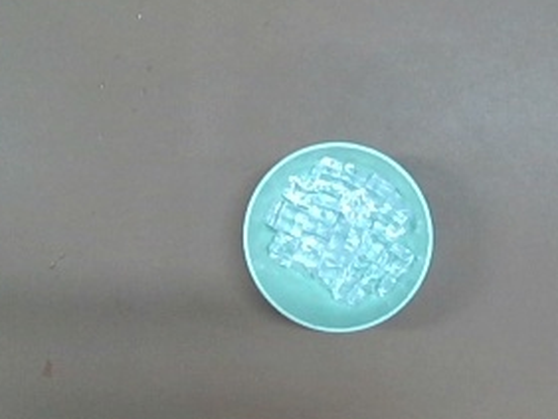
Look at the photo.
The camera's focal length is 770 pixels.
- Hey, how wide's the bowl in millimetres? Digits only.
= 137
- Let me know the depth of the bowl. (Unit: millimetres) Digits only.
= 568
